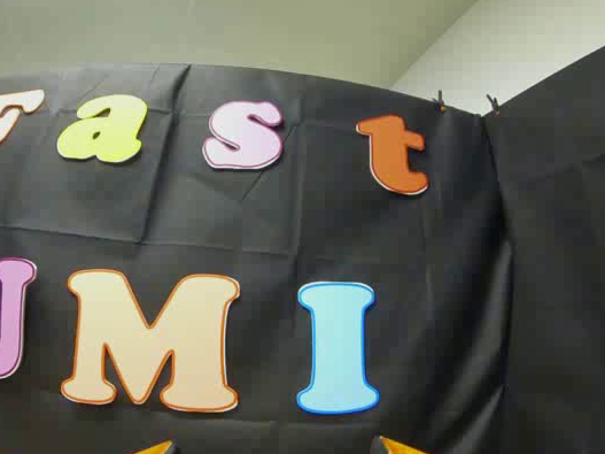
Q: Estimate the extra distance from the camera to the point at x=451, y=244 compared with the point at x=183, y=244. (in cm) Answer in JSON.
A: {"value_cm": 15.9}
Q: Estimate the extra distance from the camera to the point at x=68, y=139 compared with the point at x=302, y=400. (in cm) Answer in JSON.
A: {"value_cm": 10.3}
Q: Estimate the extra distance from the camera to the point at x=246, y=6 compared with the point at x=88, y=131. (in cm) Answer in JSON.
A: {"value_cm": 114.5}
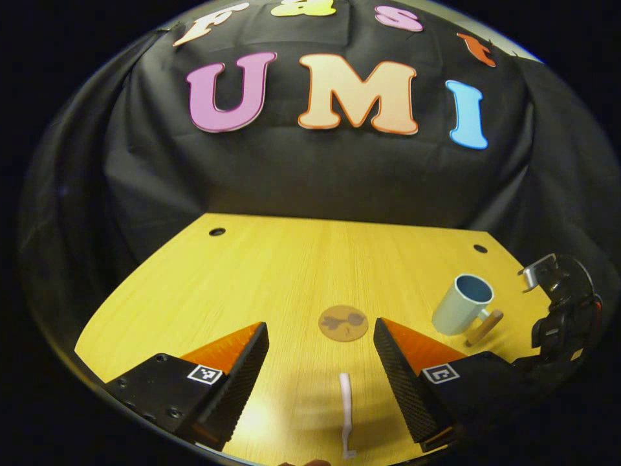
Q: Estimate the extra distance from the camera to the point at x=361, y=243 compared with the desktop @ x=272, y=271. (in cm) Answer in JSON.
A: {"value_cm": 11.6}
Q: Estimate the extra distance from the camera to the point at x=282, y=184 compared with the point at x=384, y=285. (in cm) Answer in JSON.
A: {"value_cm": 25.1}
